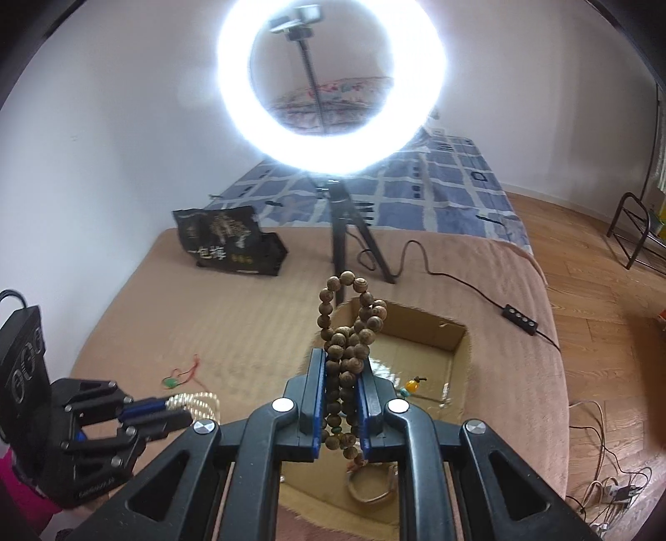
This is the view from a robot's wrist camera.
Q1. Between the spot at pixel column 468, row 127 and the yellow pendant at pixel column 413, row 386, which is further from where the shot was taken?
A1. spot at pixel column 468, row 127

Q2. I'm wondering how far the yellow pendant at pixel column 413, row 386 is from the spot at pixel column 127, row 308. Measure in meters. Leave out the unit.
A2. 0.63

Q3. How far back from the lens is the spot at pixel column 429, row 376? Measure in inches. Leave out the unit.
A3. 12

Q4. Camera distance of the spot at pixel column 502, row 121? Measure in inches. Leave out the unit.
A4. 39

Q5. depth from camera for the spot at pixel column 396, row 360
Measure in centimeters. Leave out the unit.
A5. 32

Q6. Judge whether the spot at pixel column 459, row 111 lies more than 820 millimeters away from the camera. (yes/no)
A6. Yes.

